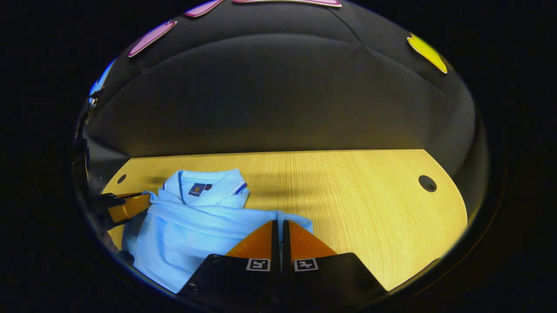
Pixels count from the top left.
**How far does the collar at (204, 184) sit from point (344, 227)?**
about 9.3 inches

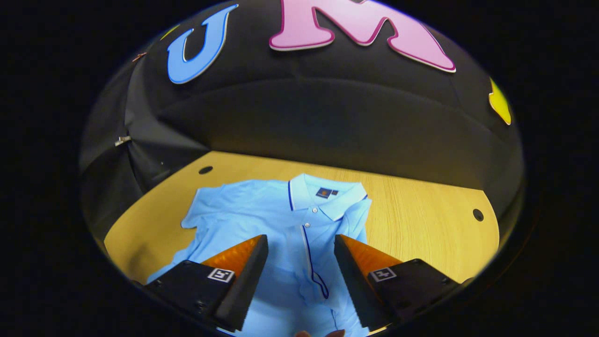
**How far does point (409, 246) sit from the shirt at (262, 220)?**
about 10.5 inches

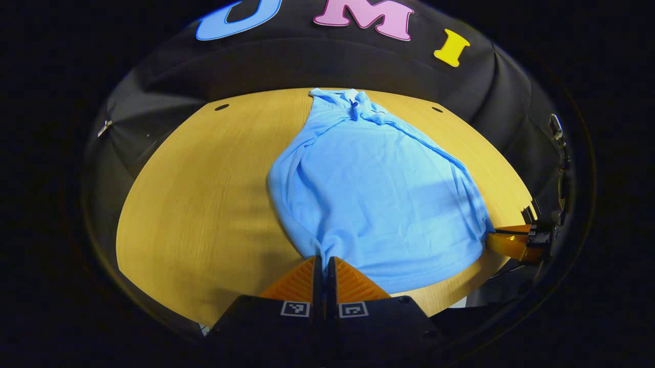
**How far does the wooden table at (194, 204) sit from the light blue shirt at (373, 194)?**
about 9.4 inches

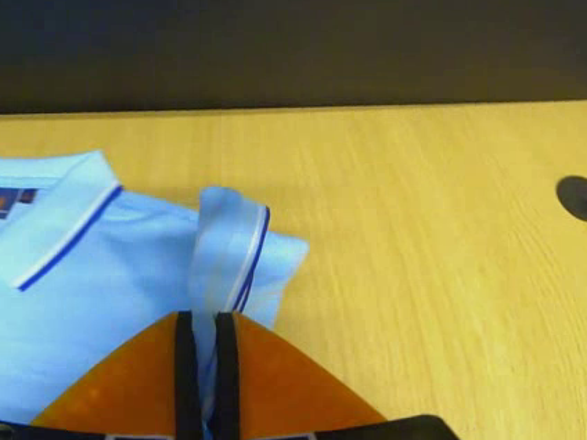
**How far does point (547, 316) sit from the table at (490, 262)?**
about 2.4 inches

